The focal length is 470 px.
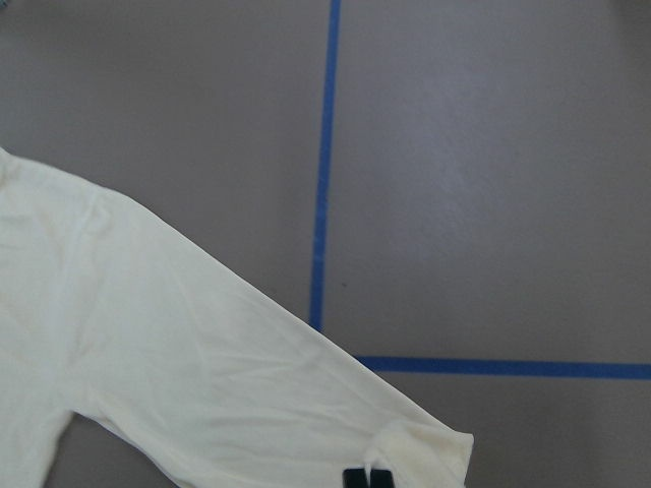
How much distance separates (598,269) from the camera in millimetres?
333

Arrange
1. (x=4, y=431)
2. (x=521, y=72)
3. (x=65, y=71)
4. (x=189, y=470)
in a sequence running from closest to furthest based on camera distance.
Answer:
(x=189, y=470) → (x=4, y=431) → (x=521, y=72) → (x=65, y=71)

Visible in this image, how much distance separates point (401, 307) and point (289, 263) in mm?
93

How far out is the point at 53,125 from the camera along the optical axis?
1.504ft

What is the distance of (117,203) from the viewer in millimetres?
414

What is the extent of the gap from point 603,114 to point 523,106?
6.1 cm

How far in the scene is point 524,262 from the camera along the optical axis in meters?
0.342

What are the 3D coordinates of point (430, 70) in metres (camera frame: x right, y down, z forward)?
(0.092, -0.152, 0.416)

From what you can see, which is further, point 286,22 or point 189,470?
point 286,22

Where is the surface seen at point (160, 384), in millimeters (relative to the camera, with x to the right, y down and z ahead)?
(-124, 106, 350)

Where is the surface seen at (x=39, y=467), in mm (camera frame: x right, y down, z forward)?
(-210, 164, 342)

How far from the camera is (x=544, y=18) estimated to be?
417 mm

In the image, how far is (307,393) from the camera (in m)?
0.332

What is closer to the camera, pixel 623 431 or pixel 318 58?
pixel 623 431

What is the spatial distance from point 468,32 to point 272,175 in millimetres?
221

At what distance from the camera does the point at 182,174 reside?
0.415m

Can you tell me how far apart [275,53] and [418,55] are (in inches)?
5.31

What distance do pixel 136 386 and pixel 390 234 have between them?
224 mm

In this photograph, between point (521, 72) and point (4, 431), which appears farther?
point (521, 72)

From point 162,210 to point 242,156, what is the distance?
3.30 inches

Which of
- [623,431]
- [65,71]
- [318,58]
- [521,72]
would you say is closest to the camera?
[623,431]

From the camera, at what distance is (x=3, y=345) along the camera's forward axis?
379mm

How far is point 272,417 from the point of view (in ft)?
1.083
